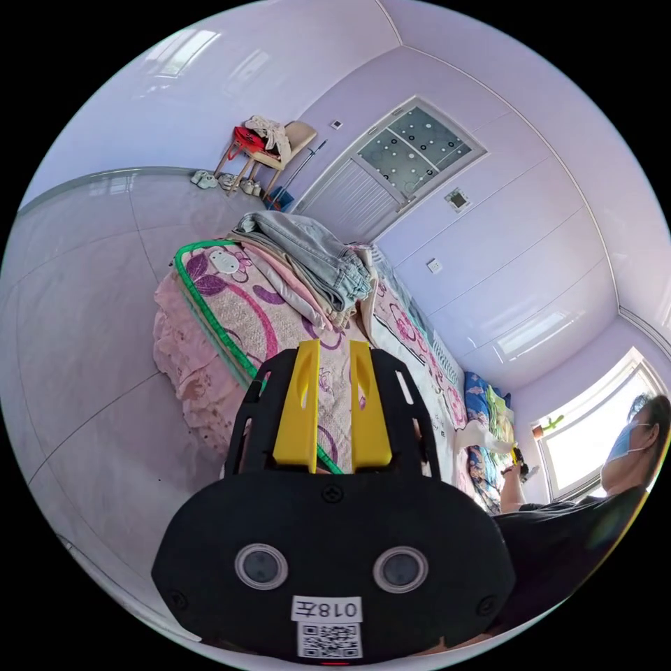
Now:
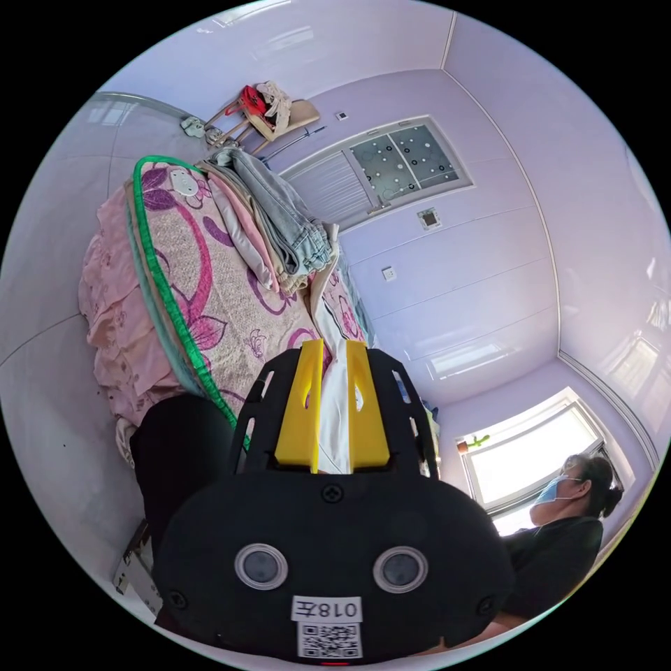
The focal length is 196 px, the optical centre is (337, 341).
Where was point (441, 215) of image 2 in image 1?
[468, 193]
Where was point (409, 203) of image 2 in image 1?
[433, 189]
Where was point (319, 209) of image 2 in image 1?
[349, 221]
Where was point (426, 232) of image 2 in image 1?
[458, 214]
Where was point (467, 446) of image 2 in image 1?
[543, 430]
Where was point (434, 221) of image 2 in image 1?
[463, 201]
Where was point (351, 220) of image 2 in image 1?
[384, 222]
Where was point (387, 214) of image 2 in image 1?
[416, 207]
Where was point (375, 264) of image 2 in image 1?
[419, 259]
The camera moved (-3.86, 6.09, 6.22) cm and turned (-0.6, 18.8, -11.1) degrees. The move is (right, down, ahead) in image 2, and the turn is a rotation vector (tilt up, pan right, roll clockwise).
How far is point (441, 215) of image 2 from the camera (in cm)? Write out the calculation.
Same point in image 1: (468, 193)
Lens distortion: too large to triangulate
Estimated depth ≈ 146.9 cm
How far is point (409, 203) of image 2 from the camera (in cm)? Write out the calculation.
Same point in image 1: (433, 189)
Lens distortion: too large to triangulate
Estimated depth ≈ 149.5 cm
